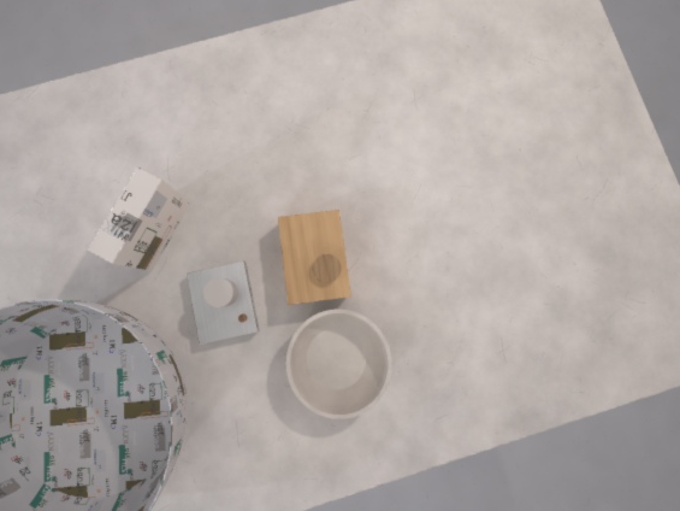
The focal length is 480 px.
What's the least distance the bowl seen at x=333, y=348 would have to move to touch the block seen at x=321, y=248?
0.010 meters.
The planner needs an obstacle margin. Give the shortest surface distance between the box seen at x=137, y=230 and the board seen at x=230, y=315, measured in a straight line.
0.037 meters.
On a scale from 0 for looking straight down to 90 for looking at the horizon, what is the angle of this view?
7 degrees.
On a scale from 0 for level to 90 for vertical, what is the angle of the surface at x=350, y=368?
0 degrees.
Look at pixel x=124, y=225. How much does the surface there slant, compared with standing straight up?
89 degrees.
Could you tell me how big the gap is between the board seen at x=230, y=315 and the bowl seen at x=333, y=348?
0.036 meters.
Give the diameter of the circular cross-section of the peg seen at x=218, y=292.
0.028 meters.
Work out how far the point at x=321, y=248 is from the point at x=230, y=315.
0.115 meters.
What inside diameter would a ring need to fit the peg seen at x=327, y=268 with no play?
0.028 meters.
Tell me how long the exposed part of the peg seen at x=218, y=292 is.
0.040 meters.
